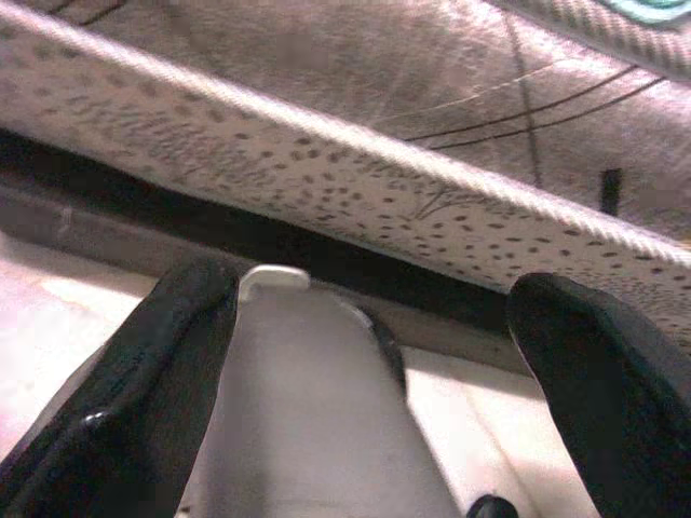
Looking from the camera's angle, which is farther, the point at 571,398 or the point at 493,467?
the point at 493,467

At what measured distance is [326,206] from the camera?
0.689 feet

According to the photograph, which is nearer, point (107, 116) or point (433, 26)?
point (433, 26)

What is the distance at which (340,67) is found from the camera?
0.153m

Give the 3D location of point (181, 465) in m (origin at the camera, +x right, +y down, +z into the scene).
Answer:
(-0.027, 0.034, 0.071)

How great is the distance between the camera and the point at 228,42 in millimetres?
148

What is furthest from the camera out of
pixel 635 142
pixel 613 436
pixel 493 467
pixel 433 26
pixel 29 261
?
pixel 493 467

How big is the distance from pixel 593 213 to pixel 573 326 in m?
0.133

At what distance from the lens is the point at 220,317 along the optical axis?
8.3 centimetres

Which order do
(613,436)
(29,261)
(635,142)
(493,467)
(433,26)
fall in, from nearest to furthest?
1. (613,436)
2. (433,26)
3. (635,142)
4. (29,261)
5. (493,467)

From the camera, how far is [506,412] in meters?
0.583

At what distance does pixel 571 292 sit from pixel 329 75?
0.115m

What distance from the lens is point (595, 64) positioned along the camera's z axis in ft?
0.478

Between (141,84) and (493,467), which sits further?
(493,467)

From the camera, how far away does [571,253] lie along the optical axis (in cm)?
20.4

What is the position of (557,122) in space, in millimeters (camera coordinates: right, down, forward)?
(78, -51, 160)

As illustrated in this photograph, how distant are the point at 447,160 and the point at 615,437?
0.128 meters

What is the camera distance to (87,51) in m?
0.151

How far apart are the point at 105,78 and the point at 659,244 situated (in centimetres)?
24.3

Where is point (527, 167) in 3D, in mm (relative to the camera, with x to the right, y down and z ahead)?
(72, -37, 174)

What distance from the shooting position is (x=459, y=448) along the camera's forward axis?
0.558 meters

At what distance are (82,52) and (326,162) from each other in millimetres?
95

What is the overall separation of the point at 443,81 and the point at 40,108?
0.166 m
